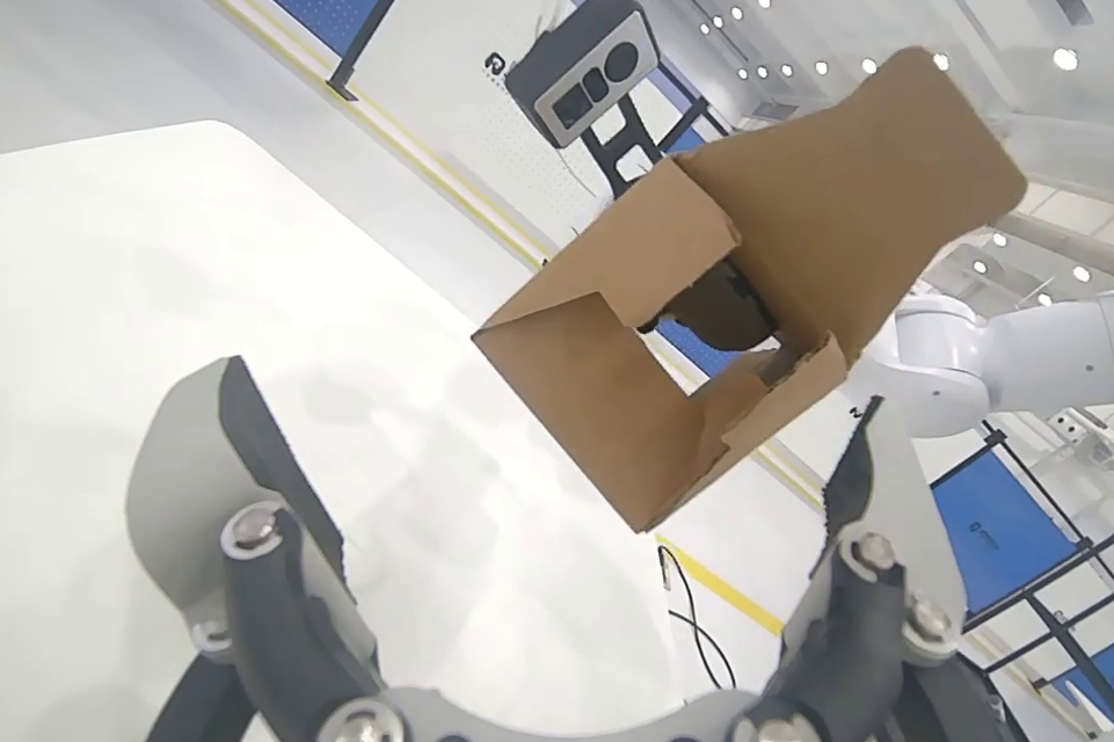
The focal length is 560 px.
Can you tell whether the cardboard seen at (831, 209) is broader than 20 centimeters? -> no
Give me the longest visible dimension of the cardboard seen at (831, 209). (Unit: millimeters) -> 132 millimeters
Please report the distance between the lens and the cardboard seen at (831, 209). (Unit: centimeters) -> 13.2 centimeters
